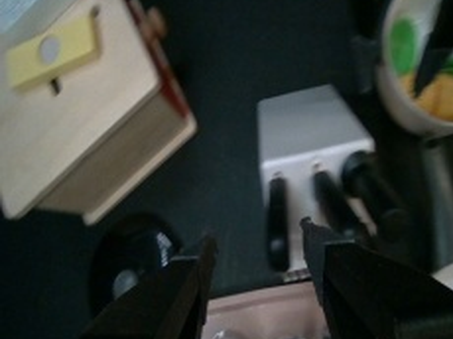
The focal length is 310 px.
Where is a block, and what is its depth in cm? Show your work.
Location: (42, 58)
Edges: (7, 75), (95, 34)
Size in the image = √((95 - 7)² + (75 - 34)²) = 97 px
True size ≈ 6.8 cm
Distance = focal length · true size / size in the image = 310 · 6.8 / 97 = 21.7 cm
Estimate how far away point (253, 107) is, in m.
0.333
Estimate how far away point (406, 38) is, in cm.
29.0
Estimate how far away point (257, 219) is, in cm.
32.3
